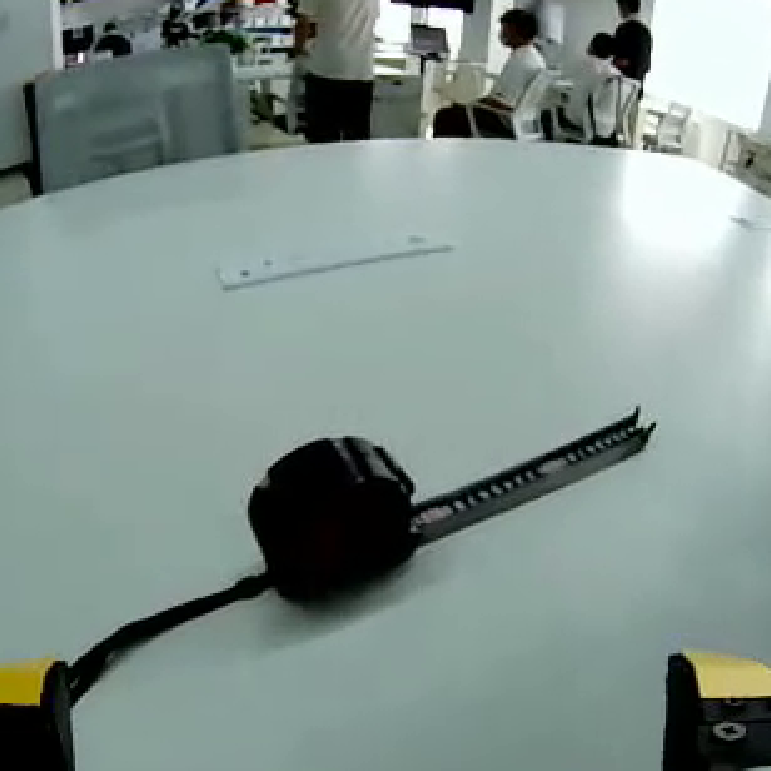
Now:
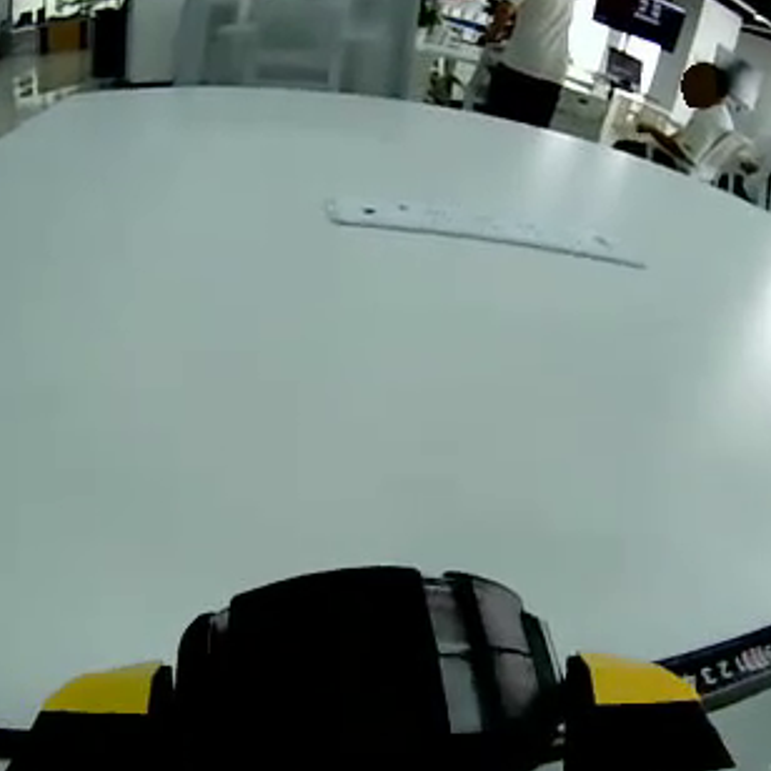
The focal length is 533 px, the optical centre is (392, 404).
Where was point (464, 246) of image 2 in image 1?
[322, 276]
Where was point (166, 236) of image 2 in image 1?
[123, 327]
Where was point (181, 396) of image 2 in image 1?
[189, 421]
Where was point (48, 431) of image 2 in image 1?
[118, 465]
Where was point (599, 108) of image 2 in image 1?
[414, 85]
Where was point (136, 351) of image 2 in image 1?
[147, 405]
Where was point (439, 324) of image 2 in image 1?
[321, 334]
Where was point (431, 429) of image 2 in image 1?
[335, 395]
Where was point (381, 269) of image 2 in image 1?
[274, 309]
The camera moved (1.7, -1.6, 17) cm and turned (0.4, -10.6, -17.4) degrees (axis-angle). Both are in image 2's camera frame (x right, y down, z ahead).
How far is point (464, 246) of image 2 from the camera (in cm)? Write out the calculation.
Match in image 1: (322, 276)
Lens distortion: small
Corrected for the turn = (322, 276) rotated by (-0.4, 10.6, 17.4) degrees = (460, 280)
Shift in y = 280 - 246 = 34 px
Pixels from centre = 280 - 404 = -124 px
Depth = (focal length * move down - pixels from centre * move ahead) / shift = (533 * (-1.6) - (-124) * 17) / 34 = (-852.8 - (-2108)) / 34 = 1255.2 / 34 = 36.9 cm
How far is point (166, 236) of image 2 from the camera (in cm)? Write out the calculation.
Match in image 1: (123, 327)
Lens distortion: too large to triangulate
Depth: about 32.1 cm
